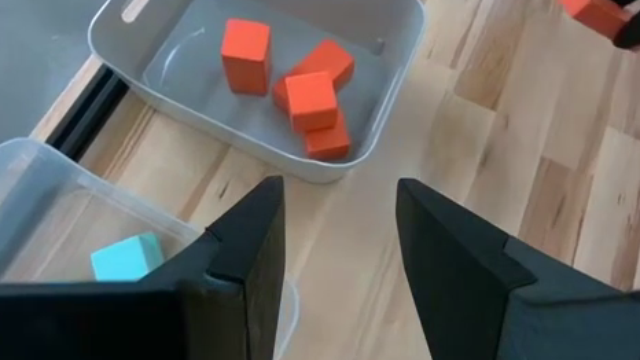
If someone viewed this photo upside down, would the red-orange cube at (247, 35) look higher than the light blue block at (125, 261) to them?
No.

If the photo is cropped starting at the lower edge, would the light blue block at (125, 261) be removed before the red-orange cube at (247, 35)?
Yes.

If the light blue block at (125, 261) is dragged toward the red-orange cube at (247, 35), which side of the light blue block at (125, 261) leads, right or left?
Right.

If you numbered the red-orange cube at (247, 35) and the light blue block at (125, 261) from right to left, which would get number 1: the light blue block at (125, 261) or the red-orange cube at (247, 35)?
The red-orange cube.

